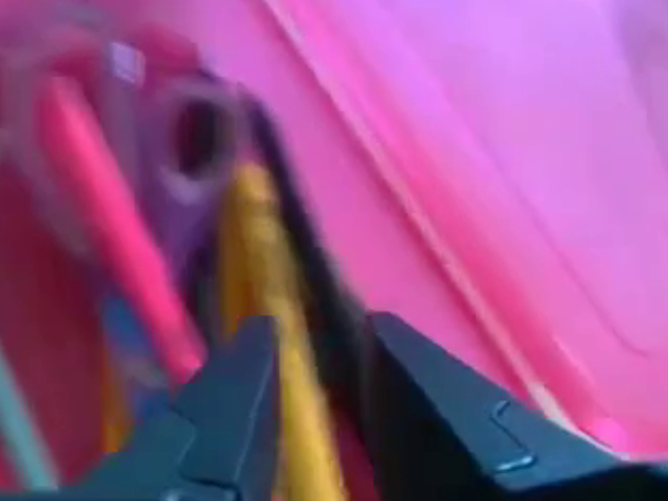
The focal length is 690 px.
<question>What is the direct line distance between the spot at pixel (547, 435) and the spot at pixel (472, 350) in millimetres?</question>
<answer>192</answer>
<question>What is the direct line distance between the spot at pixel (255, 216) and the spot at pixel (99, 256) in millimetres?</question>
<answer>45</answer>
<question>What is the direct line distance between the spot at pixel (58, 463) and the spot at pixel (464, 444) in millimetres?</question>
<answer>143</answer>
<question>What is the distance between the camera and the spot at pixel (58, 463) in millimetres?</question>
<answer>175</answer>
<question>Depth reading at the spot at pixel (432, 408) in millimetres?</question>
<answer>74</answer>
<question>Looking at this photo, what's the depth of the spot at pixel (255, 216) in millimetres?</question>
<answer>197</answer>
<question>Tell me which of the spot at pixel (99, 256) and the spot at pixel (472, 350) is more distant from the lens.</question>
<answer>spot at pixel (472, 350)</answer>
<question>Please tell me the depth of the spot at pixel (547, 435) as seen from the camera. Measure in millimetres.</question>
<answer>69</answer>
